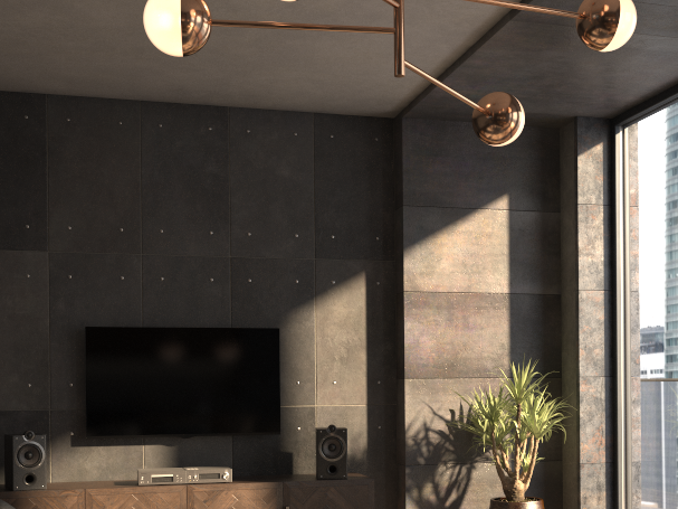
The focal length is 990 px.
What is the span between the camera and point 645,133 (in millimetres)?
6627

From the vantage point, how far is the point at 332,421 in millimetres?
6800

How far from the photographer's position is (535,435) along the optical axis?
6337mm

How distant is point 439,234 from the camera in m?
6.96

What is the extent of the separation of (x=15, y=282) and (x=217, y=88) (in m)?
1.79

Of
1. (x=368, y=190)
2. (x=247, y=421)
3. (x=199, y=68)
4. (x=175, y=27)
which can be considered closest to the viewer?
(x=175, y=27)

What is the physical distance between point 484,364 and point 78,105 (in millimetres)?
3219

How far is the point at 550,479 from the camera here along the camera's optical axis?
692cm

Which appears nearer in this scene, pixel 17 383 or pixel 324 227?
pixel 17 383

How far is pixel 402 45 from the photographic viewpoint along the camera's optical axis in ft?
9.82

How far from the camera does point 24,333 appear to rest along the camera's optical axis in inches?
252

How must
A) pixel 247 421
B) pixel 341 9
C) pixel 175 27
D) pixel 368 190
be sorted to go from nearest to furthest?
pixel 175 27
pixel 341 9
pixel 247 421
pixel 368 190

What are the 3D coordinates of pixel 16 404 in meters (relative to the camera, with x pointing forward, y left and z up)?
(6.34, 2.06, -0.96)

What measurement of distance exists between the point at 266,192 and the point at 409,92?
118cm

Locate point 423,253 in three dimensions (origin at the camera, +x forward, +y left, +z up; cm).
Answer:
(692, -59, 0)

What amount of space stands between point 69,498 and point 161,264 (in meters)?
1.67

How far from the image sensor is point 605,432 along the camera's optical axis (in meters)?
6.71

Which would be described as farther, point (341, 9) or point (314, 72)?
point (314, 72)

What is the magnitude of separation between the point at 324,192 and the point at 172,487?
2.30 metres

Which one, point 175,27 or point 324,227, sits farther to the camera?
point 324,227

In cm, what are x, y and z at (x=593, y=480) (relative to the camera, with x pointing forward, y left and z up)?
(664, -177, -155)

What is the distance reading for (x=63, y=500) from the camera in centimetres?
583

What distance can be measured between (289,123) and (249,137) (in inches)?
11.8
